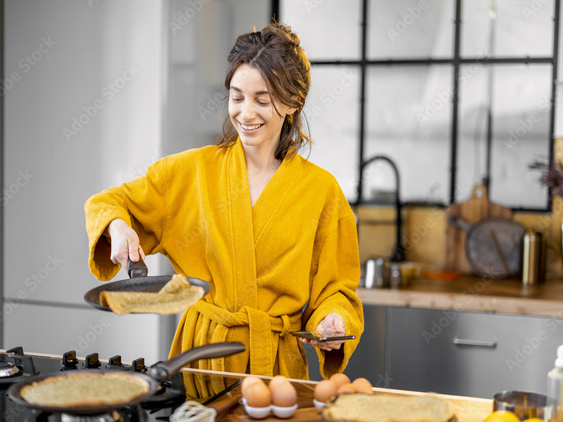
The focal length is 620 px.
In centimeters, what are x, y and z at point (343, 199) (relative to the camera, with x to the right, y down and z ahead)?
(17, -3, 166)

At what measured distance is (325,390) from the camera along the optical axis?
108cm

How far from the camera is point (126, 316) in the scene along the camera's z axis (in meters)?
2.62

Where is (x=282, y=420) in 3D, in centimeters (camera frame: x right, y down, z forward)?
(0, 35, 104)

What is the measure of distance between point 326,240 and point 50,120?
1.66 meters

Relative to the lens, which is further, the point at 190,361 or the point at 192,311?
the point at 192,311

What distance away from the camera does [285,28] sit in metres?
1.56

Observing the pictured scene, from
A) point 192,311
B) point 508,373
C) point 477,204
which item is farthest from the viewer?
point 477,204

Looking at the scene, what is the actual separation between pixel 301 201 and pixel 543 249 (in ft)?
5.54

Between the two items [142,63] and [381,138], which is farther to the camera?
[381,138]

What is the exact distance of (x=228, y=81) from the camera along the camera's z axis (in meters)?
1.54

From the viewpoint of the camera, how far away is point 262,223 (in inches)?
61.2

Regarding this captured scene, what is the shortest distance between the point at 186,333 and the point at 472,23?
2.25 metres

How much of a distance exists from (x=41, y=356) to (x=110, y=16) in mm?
1650

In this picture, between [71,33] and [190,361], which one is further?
[71,33]

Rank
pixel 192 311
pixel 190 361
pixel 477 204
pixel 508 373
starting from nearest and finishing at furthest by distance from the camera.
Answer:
1. pixel 190 361
2. pixel 192 311
3. pixel 508 373
4. pixel 477 204

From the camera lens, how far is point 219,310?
4.88 ft

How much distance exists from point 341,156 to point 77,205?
52.3 inches

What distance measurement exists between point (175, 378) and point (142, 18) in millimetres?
1763

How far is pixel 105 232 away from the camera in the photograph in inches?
55.4

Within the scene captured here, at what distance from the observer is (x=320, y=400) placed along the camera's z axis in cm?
108

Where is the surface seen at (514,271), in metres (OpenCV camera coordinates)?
(1.09, 0.28, 2.89)

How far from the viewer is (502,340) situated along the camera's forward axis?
8.13 ft
